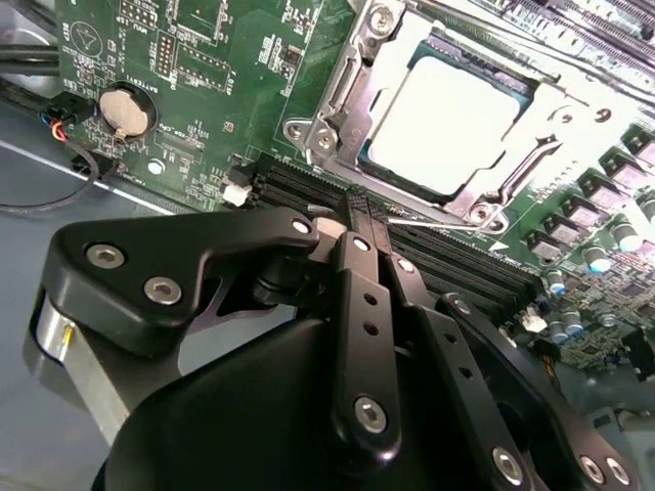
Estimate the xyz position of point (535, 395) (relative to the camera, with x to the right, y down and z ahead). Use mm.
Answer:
(47, 34, 90)

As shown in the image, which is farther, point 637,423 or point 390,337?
point 637,423

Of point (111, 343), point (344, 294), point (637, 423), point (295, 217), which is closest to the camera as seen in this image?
point (111, 343)

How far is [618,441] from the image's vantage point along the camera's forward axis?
178 mm

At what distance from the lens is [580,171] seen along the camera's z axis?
0.152m

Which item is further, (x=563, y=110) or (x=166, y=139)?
(x=166, y=139)

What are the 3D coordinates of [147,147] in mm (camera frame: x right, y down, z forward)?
(-79, -43, 180)

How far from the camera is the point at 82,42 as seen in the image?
152 mm

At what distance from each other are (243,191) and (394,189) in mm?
61

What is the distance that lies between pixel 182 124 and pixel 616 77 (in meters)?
0.158

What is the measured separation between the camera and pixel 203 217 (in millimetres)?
94

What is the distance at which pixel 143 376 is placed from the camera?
6.6 cm

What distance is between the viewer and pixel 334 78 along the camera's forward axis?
0.140m

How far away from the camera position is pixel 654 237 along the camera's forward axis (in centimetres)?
16.6

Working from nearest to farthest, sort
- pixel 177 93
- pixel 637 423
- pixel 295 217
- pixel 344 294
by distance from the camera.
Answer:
pixel 344 294 < pixel 295 217 < pixel 177 93 < pixel 637 423

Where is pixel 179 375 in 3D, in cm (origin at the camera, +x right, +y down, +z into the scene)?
(-2.5, 2.3, 6.9)

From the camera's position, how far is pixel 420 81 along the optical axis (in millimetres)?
133

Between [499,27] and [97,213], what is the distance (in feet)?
0.567

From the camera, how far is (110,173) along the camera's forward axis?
7.33 inches

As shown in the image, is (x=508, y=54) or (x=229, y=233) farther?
(x=508, y=54)

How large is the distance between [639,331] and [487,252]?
9.2cm

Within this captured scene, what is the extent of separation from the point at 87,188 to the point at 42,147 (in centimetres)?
4.0

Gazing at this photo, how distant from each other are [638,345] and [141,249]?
0.754ft
